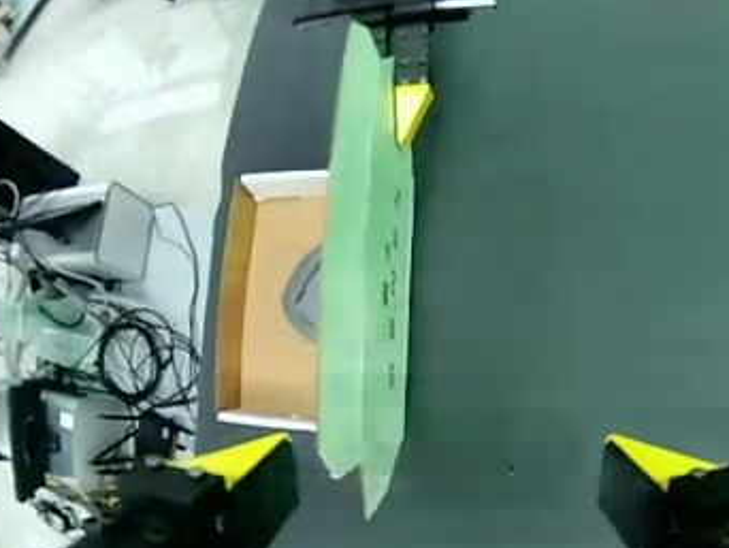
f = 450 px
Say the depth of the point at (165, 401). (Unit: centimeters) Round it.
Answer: It's about 107 cm away.
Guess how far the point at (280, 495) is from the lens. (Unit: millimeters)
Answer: 96 mm, roughly.
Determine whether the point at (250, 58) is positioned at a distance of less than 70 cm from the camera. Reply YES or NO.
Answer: YES
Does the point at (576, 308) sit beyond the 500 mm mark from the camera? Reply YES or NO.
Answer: NO
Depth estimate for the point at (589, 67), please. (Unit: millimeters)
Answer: That's 388 mm.
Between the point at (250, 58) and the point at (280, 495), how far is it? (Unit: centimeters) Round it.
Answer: Roughly 48 cm in a straight line.
